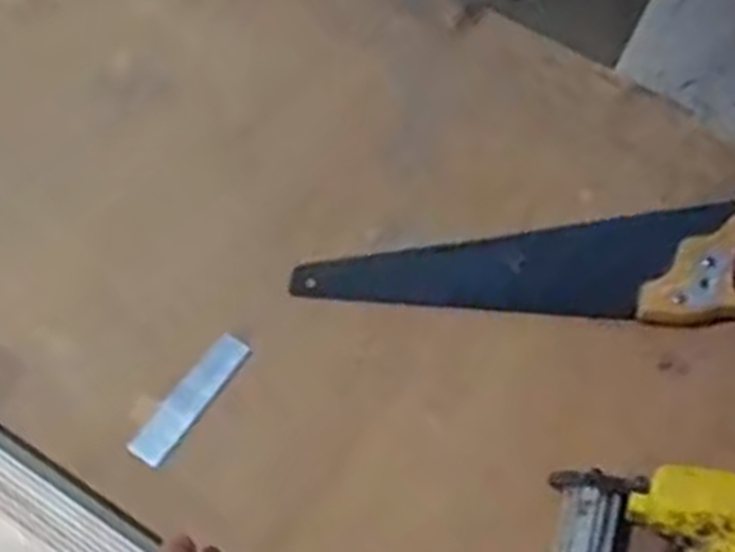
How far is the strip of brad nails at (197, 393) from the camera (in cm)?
78.1
